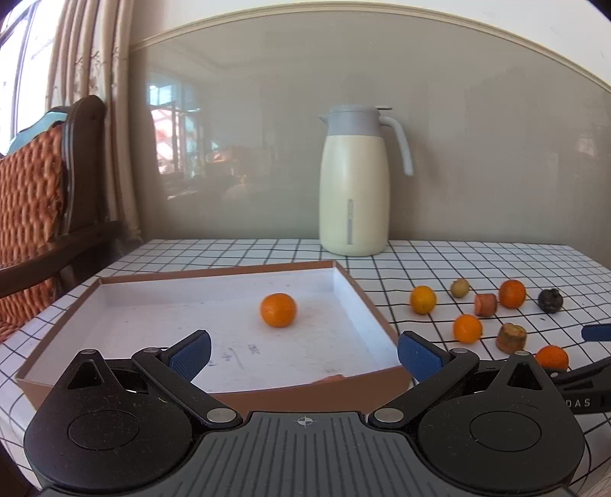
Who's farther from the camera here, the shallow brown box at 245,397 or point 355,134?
point 355,134
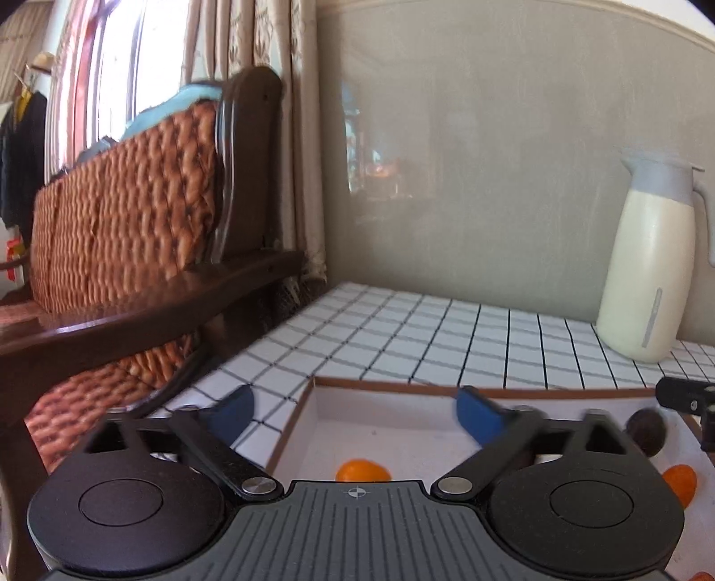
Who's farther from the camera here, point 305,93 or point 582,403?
point 305,93
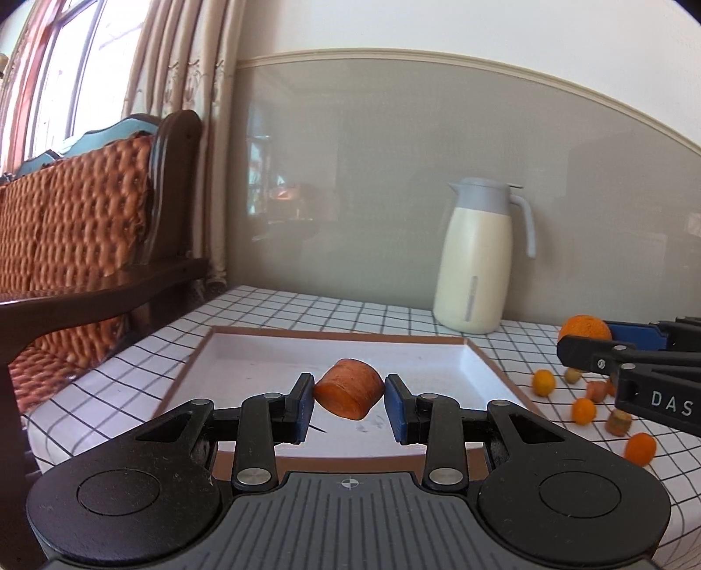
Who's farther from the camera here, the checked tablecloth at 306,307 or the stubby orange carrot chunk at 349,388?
checked tablecloth
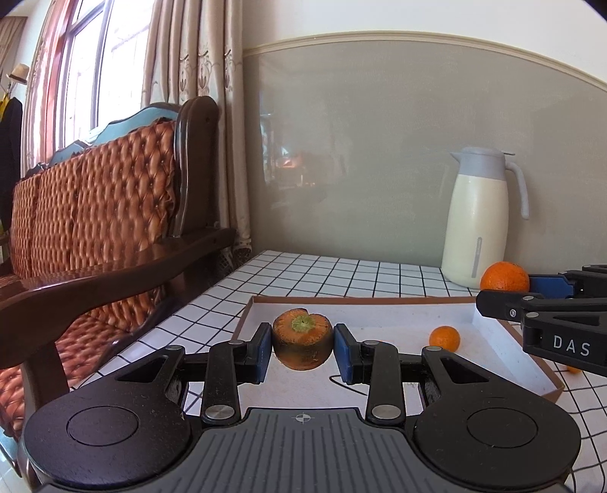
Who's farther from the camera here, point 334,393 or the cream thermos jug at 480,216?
cream thermos jug at 480,216
